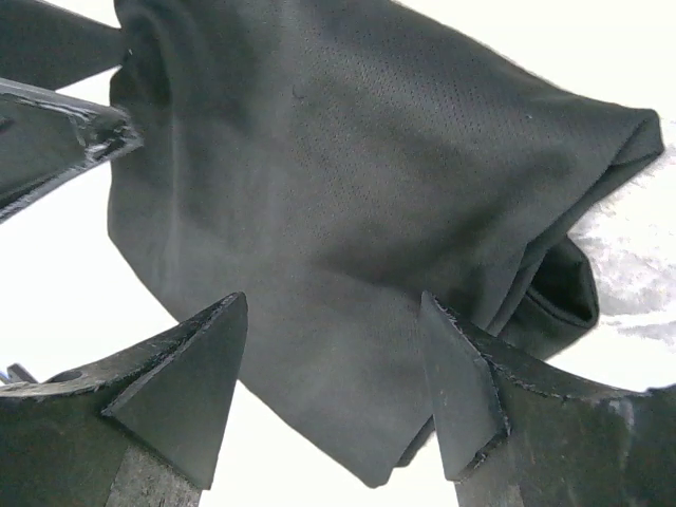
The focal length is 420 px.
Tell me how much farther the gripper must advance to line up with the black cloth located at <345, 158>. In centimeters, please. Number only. 4.7
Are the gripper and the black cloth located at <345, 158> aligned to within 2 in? yes
